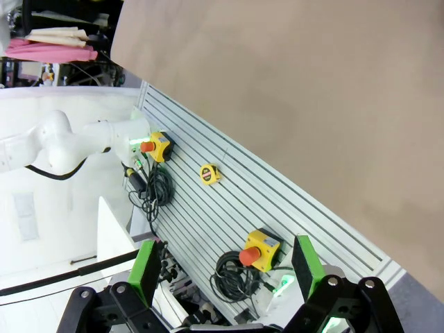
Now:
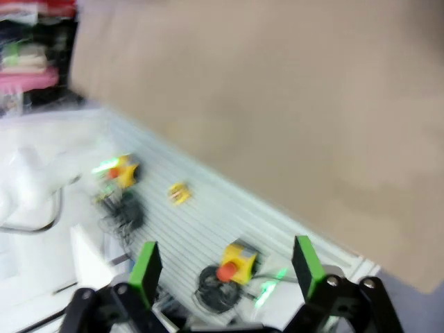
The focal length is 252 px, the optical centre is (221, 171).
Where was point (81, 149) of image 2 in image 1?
[115, 121]
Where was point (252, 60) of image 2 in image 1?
[297, 41]
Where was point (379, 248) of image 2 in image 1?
[407, 250]
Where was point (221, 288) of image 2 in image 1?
[241, 275]
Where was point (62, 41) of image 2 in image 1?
[105, 18]
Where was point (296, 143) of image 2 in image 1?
[336, 129]
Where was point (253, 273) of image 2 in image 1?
[275, 263]
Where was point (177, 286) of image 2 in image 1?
[198, 267]
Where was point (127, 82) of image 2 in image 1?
[168, 57]
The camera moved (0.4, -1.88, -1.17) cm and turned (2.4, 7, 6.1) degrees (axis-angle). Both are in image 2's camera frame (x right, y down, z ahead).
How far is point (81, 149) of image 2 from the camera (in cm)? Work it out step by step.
Same point in image 1: (115, 121)
Lens distortion: too large to triangulate
Depth by eye ≈ 79.3 cm
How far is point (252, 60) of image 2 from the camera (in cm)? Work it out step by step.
Same point in image 1: (297, 41)
Lens distortion: too large to triangulate
Depth by eye ≈ 37.9 cm
